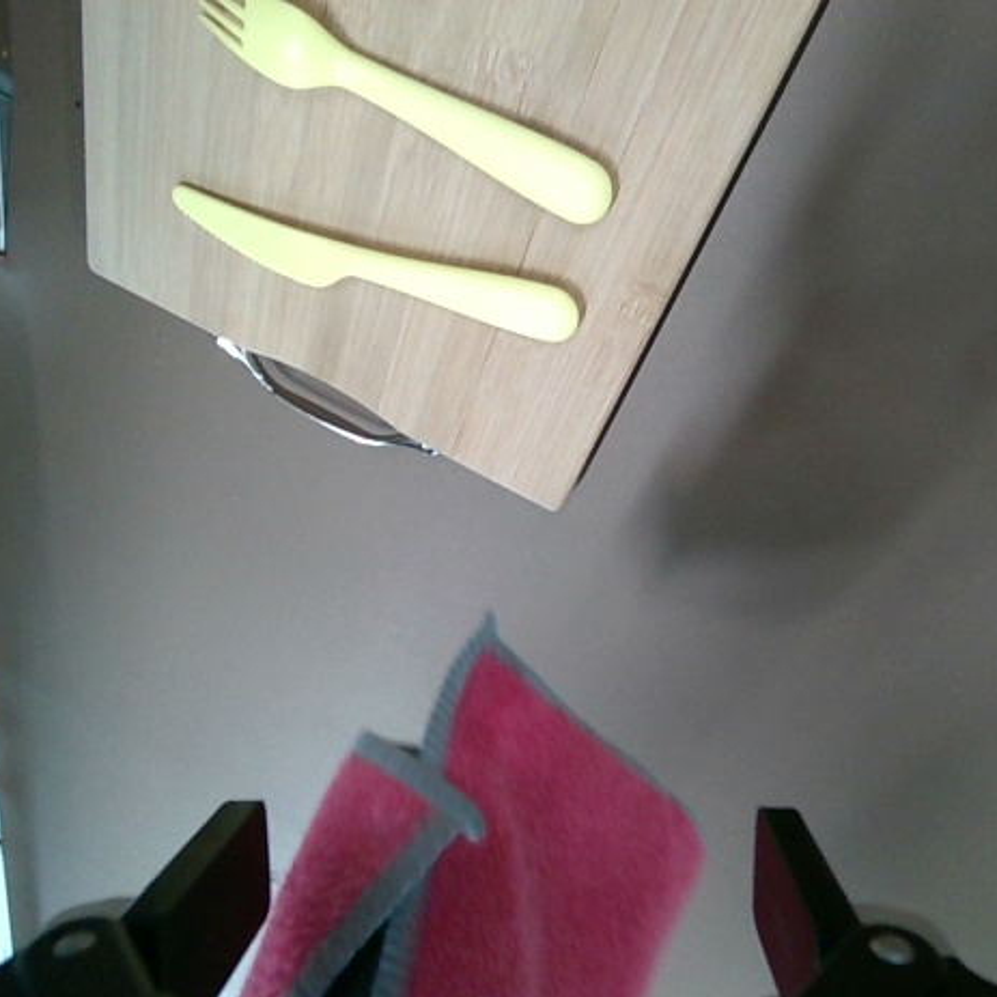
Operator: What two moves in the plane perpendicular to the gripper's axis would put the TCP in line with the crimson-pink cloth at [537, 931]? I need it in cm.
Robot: Right by 0.3 cm, down by 2.7 cm.
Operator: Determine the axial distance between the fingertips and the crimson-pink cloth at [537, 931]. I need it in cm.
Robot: 0.7 cm.
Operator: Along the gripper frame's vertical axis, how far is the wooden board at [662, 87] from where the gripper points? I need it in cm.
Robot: Up by 18.4 cm.
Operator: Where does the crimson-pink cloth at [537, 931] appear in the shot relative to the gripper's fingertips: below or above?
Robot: Below.
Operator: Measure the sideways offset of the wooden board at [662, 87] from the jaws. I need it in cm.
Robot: Right by 4.0 cm.
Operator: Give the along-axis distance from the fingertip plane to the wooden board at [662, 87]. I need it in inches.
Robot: 4.7 in.
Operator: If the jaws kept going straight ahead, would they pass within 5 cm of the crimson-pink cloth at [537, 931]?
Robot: Yes.
